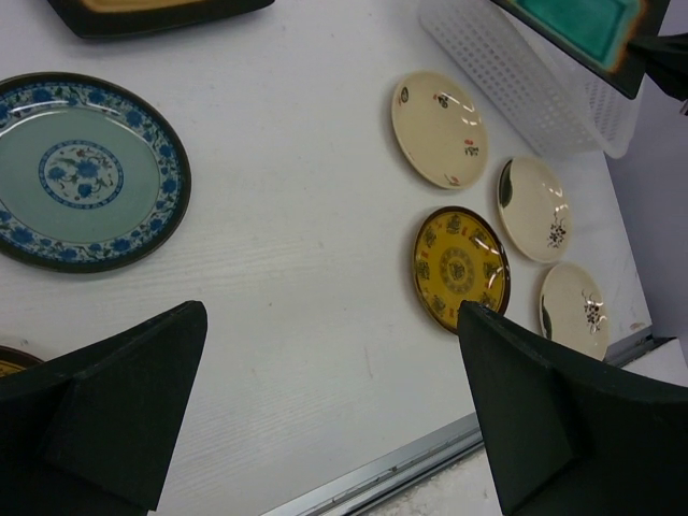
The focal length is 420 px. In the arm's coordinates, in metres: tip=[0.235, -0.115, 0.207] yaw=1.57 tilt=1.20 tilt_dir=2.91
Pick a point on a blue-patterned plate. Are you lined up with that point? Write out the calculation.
Blue-patterned plate: pixel (97, 174)
Spot straight below the gripper: (201, 345)
Offset right in the picture ≈ -0.087 m
Offset up in the picture ≈ 0.123 m
Picture right, in the arm's axes = (cos(yaw), sin(yaw)) = (cos(1.57), sin(1.57)) = (0.001, 1.000)
Picture up, in the arm's axes = (-sin(yaw), cos(yaw)) = (-1.000, 0.001)
Move = offset right × picture right + offset up × picture up = -0.087 × (0.001, 1.000) + 0.123 × (-1.000, 0.001) = (-0.123, -0.087) m
New position = tip + move = (0.235, -0.115) + (-0.123, -0.087) = (0.112, -0.202) m
Distance to move = √((-0.123)² + (-0.087)²) = 0.151 m
Lined up (within 0.02 m)? 0.151 ≥ 0.02, so no
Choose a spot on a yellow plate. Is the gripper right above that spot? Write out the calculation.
Yellow plate: pixel (459, 257)
Spot straight below the gripper: (201, 345)
Offset right in the picture ≈ 0.280 m
Offset up in the picture ≈ 0.106 m
Picture right, in the arm's axes = (cos(yaw), sin(yaw)) = (cos(1.57), sin(1.57)) = (0.001, 1.000)
Picture up, in the arm's axes = (-sin(yaw), cos(yaw)) = (-1.000, 0.001)
Move = offset right × picture right + offset up × picture up = 0.280 × (0.001, 1.000) + 0.106 × (-1.000, 0.001) = (-0.106, 0.280) m
New position = tip + move = (0.235, -0.115) + (-0.106, 0.280) = (0.129, 0.165) m
Distance to move = √((-0.106)² + 0.280²) = 0.299 m
Lined up (within 0.02 m)? 0.299 ≥ 0.02, so no
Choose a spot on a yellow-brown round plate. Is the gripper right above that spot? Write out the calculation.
Yellow-brown round plate: pixel (15, 360)
Spot straight below the gripper: (201, 345)
Offset right in the picture ≈ -0.116 m
Offset up in the picture ≈ -0.013 m
Picture right, in the arm's axes = (cos(yaw), sin(yaw)) = (cos(1.57), sin(1.57)) = (0.001, 1.000)
Picture up, in the arm's axes = (-sin(yaw), cos(yaw)) = (-1.000, 0.001)
Move = offset right × picture right + offset up × picture up = -0.116 × (0.001, 1.000) + (-0.013) × (-1.000, 0.001) = (0.013, -0.116) m
New position = tip + move = (0.235, -0.115) + (0.013, -0.116) = (0.248, -0.231) m
Distance to move = √(0.013² + (-0.116)²) = 0.117 m
Lined up (within 0.02 m)? 0.117 ≥ 0.02, so no
